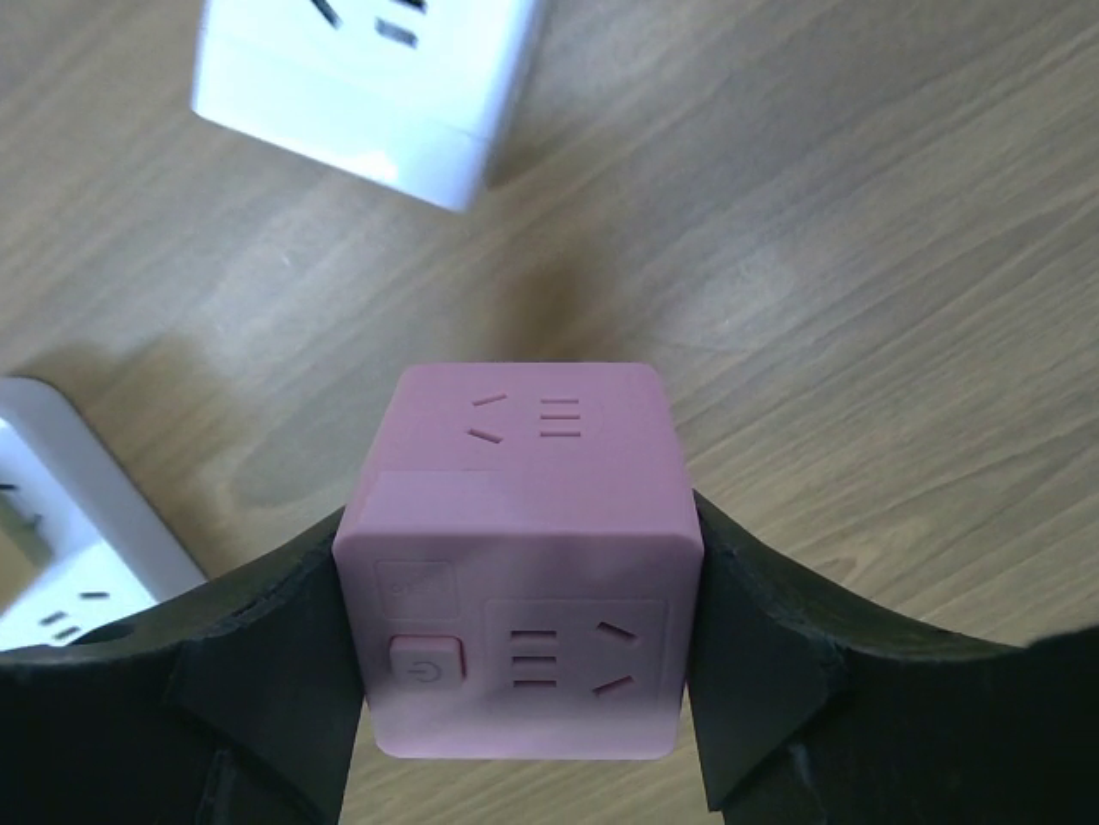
(1) Suppose a cable pulls the pink cube adapter and the white power strip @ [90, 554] toward the lens at the same speed. Does the pink cube adapter arrive first?
Options: no | yes
Solution: yes
(2) In a left-to-right mirrored copy of this picture, which half holds the white power strip: right or left?
Options: left | right
Solution: right
(3) At a constant speed, which of the pink cube adapter or the white power strip would the camera reach sooner if heading straight for it?
Options: the pink cube adapter | the white power strip
Solution: the pink cube adapter
(4) If air were blown at the white power strip from the photo's middle outward, which way would the white power strip be pushed, right or left?
Options: left | right
Solution: left
